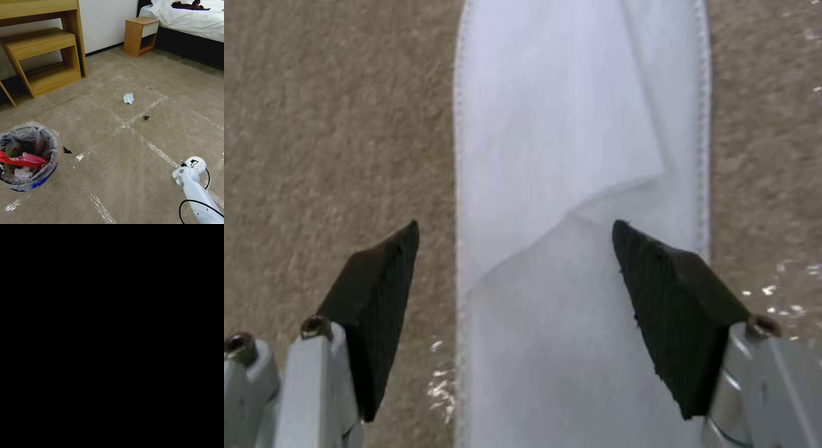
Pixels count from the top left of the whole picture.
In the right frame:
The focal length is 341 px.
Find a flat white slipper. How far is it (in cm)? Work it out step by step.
Location: (578, 170)
Opposite edges: (456, 230), (709, 230)
Size in pixels = 709 − 456 = 253 px
Physical size ≈ 10.5 cm
Depth = focal length × physical size / size in pixels = 341 × 10.5 / 253 = 14.2 cm
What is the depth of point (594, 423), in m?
0.125
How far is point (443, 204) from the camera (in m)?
0.162
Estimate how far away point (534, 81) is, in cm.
16.1
